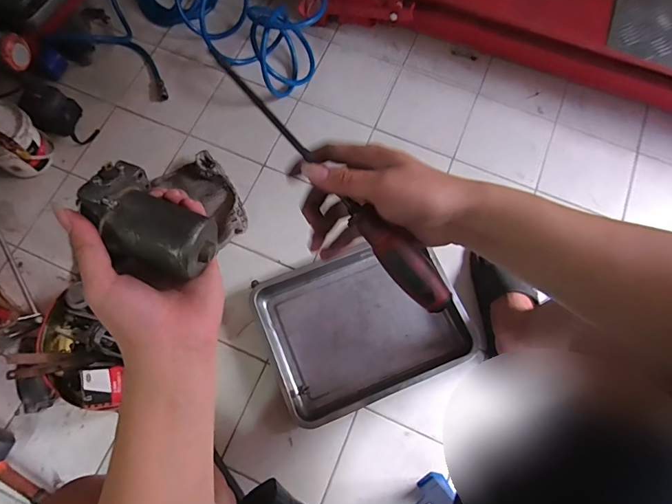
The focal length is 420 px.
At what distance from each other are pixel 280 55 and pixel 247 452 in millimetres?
925

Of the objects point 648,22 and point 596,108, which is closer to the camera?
point 648,22

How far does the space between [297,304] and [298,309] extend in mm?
11

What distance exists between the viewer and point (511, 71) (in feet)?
3.50

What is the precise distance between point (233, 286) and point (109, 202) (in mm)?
611

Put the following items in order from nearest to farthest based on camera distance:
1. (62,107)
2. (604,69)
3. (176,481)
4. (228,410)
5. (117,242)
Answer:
(176,481)
(117,242)
(228,410)
(62,107)
(604,69)

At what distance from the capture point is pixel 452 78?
1.06 metres

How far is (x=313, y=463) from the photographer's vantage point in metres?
0.77

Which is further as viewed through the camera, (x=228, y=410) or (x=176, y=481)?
(x=228, y=410)

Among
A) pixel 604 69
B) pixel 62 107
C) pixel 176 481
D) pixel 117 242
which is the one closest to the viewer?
pixel 176 481

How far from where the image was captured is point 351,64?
1074mm

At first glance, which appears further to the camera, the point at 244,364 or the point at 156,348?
the point at 244,364

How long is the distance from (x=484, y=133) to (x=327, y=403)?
718 millimetres

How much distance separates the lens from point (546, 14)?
97.6 cm

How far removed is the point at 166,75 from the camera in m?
1.01

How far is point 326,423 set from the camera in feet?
2.56

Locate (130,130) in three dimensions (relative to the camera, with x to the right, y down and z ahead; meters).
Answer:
(-0.487, -0.285, 0.959)

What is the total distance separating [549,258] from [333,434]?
590 mm

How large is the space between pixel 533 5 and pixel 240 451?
1138 millimetres

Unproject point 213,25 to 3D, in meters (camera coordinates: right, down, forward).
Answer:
(-0.327, -0.599, 1.093)

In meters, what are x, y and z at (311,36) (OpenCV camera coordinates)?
(-0.067, -0.554, 1.077)

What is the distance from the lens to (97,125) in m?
0.95

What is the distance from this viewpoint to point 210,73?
1020mm
